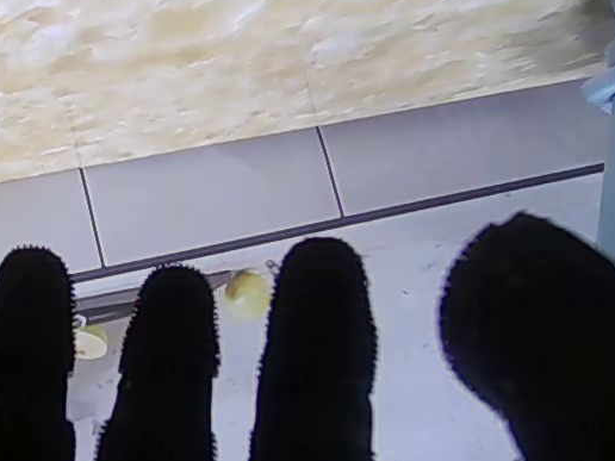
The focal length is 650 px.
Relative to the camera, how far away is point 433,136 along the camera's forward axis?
726 mm

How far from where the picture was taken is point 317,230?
64.8 cm

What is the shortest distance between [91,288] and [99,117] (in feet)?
0.516

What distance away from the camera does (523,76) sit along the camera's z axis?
693mm

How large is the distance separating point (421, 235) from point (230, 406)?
10.16 inches

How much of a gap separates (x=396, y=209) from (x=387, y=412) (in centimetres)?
19.7

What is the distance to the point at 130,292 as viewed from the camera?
1.800 ft

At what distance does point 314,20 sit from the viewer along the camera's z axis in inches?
16.31

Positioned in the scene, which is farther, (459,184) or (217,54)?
(459,184)

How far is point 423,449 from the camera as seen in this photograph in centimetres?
65.5

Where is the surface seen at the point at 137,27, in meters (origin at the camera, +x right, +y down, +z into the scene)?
(-0.090, -0.109, 0.346)

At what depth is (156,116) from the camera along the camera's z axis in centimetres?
49.1

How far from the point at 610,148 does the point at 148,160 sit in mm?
349

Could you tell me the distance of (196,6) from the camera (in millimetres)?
346

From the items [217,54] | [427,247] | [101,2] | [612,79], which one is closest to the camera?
[101,2]

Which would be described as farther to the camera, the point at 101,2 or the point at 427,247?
the point at 427,247

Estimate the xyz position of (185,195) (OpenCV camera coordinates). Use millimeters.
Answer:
(-112, -33, 597)

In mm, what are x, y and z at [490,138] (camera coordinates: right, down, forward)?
(176, -92, 751)

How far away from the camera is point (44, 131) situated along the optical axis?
44.2 centimetres

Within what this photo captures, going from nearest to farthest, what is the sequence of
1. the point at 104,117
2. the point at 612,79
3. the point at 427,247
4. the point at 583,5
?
1. the point at 104,117
2. the point at 612,79
3. the point at 583,5
4. the point at 427,247

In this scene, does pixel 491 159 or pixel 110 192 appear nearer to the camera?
pixel 110 192

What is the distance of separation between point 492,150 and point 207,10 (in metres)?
0.459

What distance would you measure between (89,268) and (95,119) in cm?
14.3
